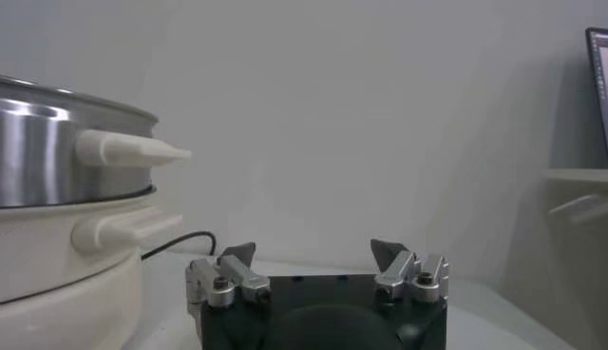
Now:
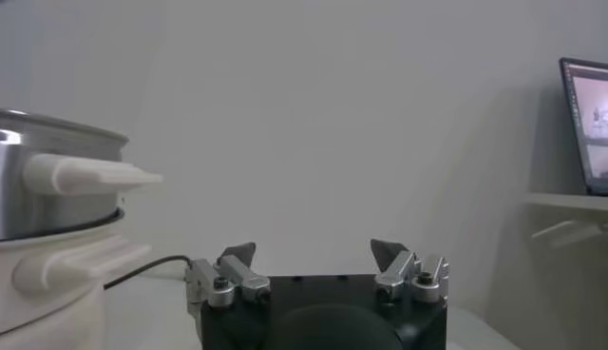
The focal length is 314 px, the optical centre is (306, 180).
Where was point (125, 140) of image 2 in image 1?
[155, 119]
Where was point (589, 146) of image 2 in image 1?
out of view
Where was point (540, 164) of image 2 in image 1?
[560, 138]
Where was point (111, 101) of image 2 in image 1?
[134, 85]
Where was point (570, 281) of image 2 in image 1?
[589, 257]
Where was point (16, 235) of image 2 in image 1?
[70, 201]
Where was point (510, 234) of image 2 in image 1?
[528, 209]
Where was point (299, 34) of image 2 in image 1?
[314, 12]
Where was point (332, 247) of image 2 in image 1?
[349, 223]
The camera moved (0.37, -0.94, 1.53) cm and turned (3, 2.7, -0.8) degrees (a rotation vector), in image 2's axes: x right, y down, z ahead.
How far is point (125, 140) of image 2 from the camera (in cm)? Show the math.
In image 1: (155, 119)
Lens distortion: small
With the camera's turn undone = (155, 119) rotated by (-3, -2.7, 0.8) degrees = (139, 132)
Parallax in x = 139 - 125 = 14 px
Pixels from centre = 139 - 306 = -167 px
Depth = (focal length * move right - pixels from centre * move ahead) / parallax = (314 * 0.37 - (-167) * 1.53) / 14 = (116.18 - (-255.51)) / 14 = 371.69 / 14 = 26.5 cm
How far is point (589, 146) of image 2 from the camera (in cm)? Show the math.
In image 1: out of view, so can't triangulate
Depth by eye ≈ 53.3 cm
